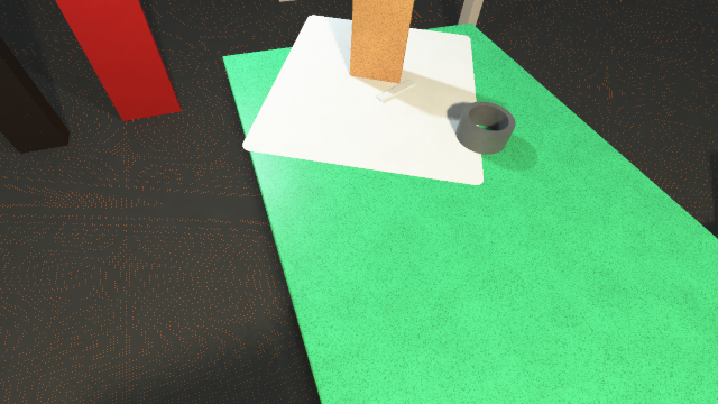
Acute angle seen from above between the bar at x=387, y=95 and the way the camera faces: 45°
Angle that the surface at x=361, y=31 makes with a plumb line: 0°
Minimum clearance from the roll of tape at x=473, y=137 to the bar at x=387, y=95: 15.1 cm
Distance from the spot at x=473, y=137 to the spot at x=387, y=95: 21.5 cm
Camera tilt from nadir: 39°
